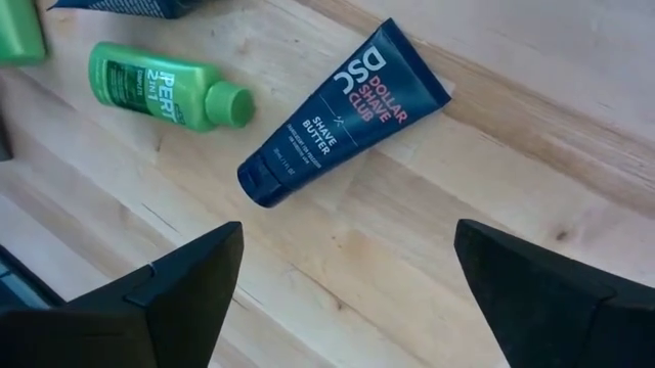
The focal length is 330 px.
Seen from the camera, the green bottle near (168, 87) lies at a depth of 0.172 m.
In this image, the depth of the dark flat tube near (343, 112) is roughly 0.154 m.
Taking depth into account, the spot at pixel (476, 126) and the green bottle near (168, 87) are 0.152 m apart.
